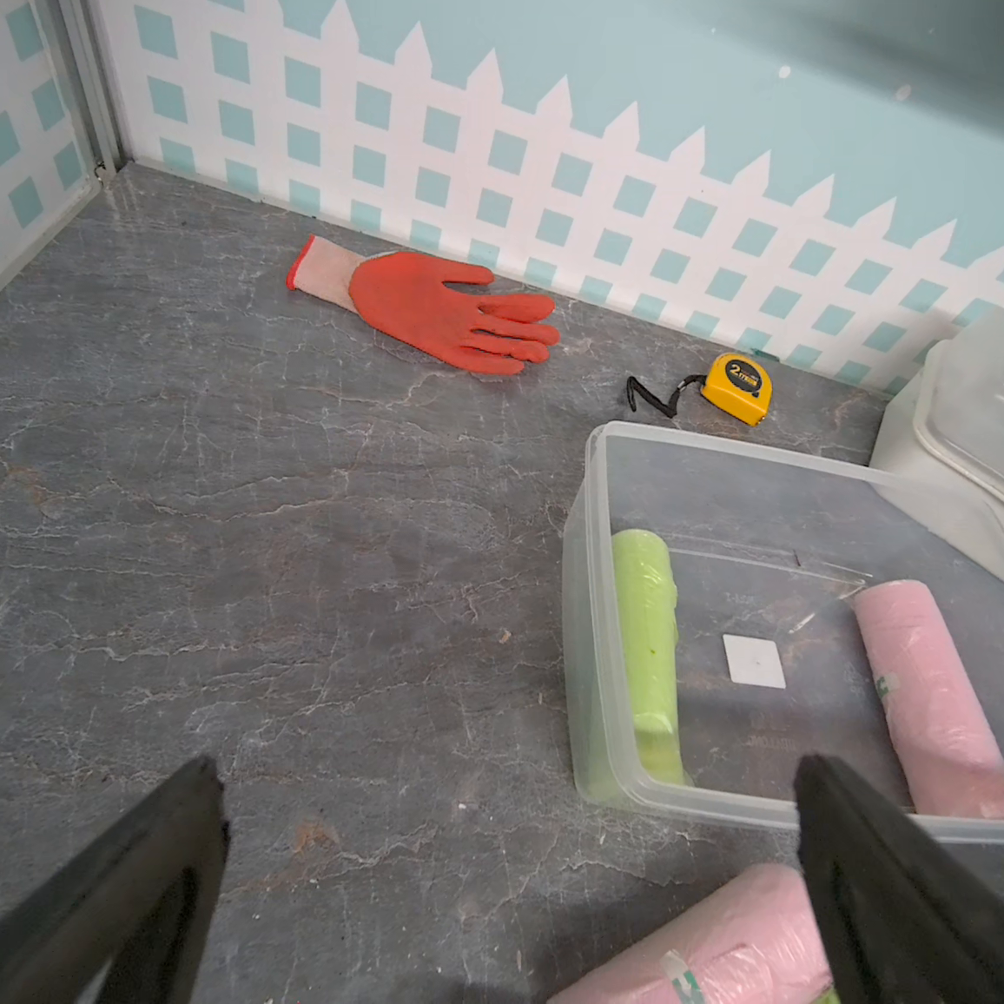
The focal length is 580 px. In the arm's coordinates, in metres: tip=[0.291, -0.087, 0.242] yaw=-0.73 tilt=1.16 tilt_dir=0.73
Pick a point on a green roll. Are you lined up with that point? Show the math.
Green roll: pixel (643, 567)
Where the gripper would land if it went straight down: (381, 907)
Gap right in the image: about 0.133 m
Gap up in the image: about 0.156 m
Image right, in the arm's axes = (cos(yaw), sin(yaw)) = (cos(-0.73), sin(-0.73)) = (0.745, -0.667)
Image up, in the arm's axes = (-sin(yaw), cos(yaw)) = (0.667, 0.745)
Move = gap right * image right + gap up * image up = 0.133 * (0.745, -0.667) + 0.156 * (0.667, 0.745) = (0.203, 0.028) m
New position = tip + move = (0.291, -0.087) + (0.203, 0.028) = (0.494, -0.059) m
Distance to move = sqrt(0.203^2 + 0.028^2) = 0.205 m
Lined up (within 0.02 m)? 0.205 >= 0.02, so no
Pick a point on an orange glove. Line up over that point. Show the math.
Orange glove: pixel (480, 333)
Where the gripper would land if it went straight down: (381, 907)
Gap right in the image: about 0.036 m
Gap up in the image: about 0.373 m
Image right, in the arm's axes = (cos(yaw), sin(yaw)) = (cos(-0.73), sin(-0.73)) = (0.745, -0.667)
Image up, in the arm's axes = (-sin(yaw), cos(yaw)) = (0.667, 0.745)
Move = gap right * image right + gap up * image up = 0.036 * (0.745, -0.667) + 0.373 * (0.667, 0.745) = (0.276, 0.254) m
New position = tip + move = (0.291, -0.087) + (0.276, 0.254) = (0.567, 0.167) m
Distance to move = sqrt(0.276^2 + 0.254^2) = 0.375 m
Lined up before moving (within 0.02 m)? 0.375 >= 0.02, so no
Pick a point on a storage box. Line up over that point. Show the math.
Storage box: pixel (782, 528)
Where the gripper would land if it went straight down: (381, 907)
Gap right in the image: about 0.268 m
Gap up in the image: about 0.220 m
Image right, in the arm's axes = (cos(yaw), sin(yaw)) = (cos(-0.73), sin(-0.73)) = (0.745, -0.667)
Image up, in the arm's axes = (-sin(yaw), cos(yaw)) = (0.667, 0.745)
Move = gap right * image right + gap up * image up = 0.268 * (0.745, -0.667) + 0.220 * (0.667, 0.745) = (0.346, -0.015) m
New position = tip + move = (0.291, -0.087) + (0.346, -0.015) = (0.637, -0.102) m
Distance to move = sqrt(0.346^2 + (-0.015)^2) = 0.346 m
Lined up before moving (within 0.02 m)? 0.346 >= 0.02, so no
